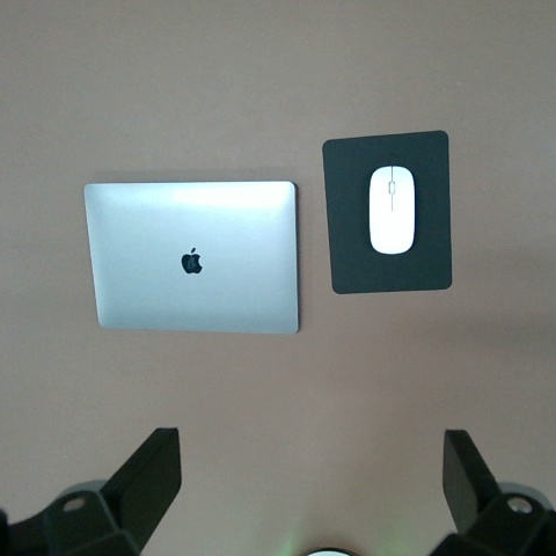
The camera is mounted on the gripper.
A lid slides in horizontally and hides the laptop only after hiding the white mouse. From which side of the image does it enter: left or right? right
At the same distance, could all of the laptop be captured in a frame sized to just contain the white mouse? no
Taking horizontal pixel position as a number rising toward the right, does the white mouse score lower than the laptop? no
